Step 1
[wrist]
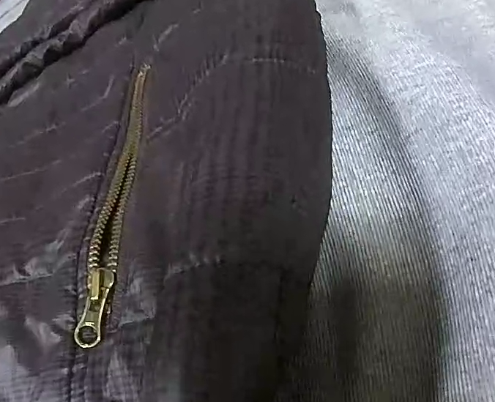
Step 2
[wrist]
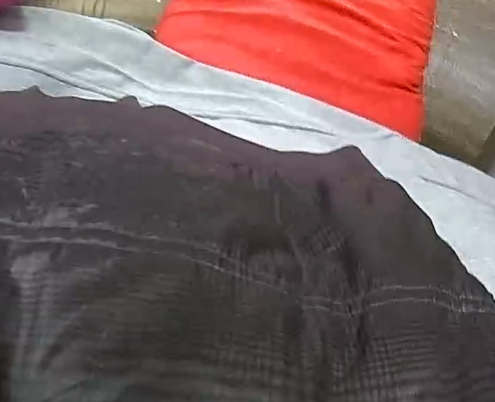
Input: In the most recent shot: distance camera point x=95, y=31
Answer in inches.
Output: Maybe 17.7 inches.
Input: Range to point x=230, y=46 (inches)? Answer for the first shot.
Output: About 7.2 inches from the camera.
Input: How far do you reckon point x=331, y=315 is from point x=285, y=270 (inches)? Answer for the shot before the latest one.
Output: roughly 1.0 inches
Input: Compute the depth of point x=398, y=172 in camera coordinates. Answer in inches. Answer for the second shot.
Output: The depth is 16.1 inches.
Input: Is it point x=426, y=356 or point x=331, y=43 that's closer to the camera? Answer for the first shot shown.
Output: Closer: point x=426, y=356
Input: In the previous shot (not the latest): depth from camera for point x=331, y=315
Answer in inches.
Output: Depth: 5.0 inches.
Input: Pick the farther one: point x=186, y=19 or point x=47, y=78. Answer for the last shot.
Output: Point x=186, y=19 is the farther one.
